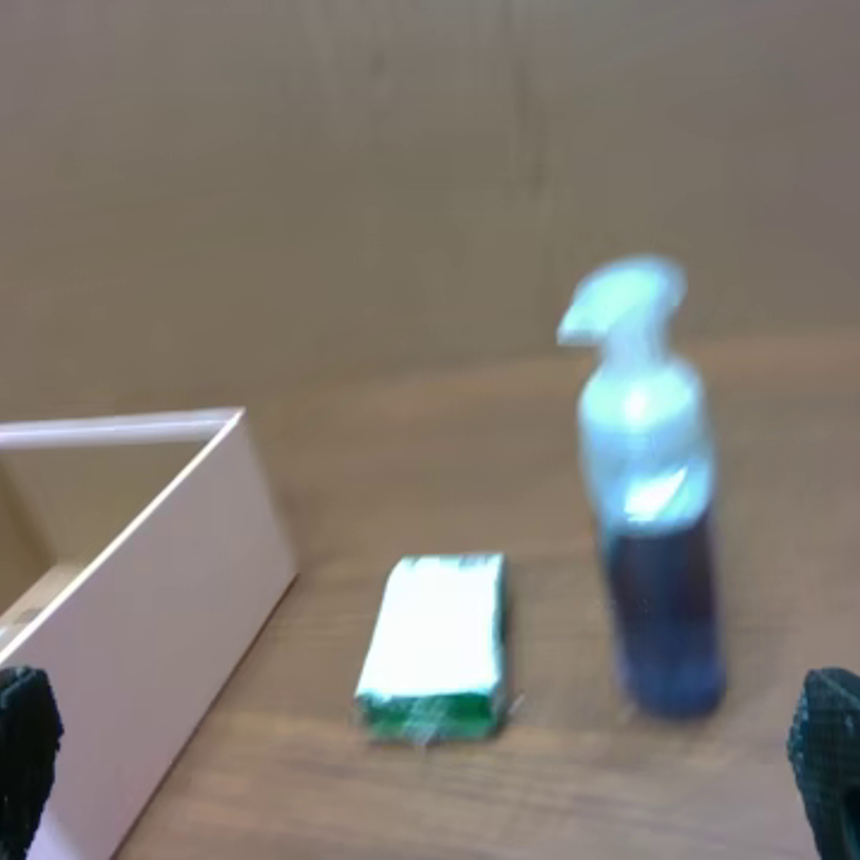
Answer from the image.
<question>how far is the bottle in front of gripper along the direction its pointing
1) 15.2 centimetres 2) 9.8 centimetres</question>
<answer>1</answer>
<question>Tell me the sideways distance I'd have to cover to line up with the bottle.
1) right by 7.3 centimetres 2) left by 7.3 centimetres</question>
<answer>1</answer>
